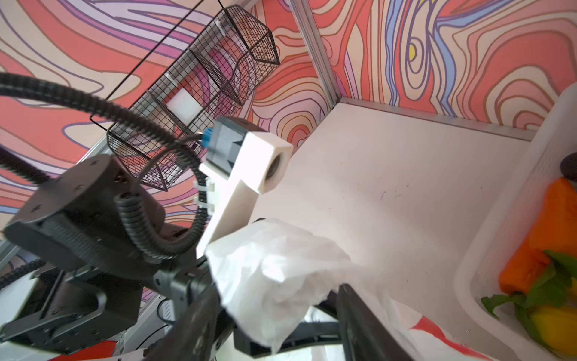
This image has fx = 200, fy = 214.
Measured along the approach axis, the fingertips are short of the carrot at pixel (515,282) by 10.6 cm.
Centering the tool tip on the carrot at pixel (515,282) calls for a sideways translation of 29.9 cm to the right.
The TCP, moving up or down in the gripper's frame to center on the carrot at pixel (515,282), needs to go 13.1 cm down.
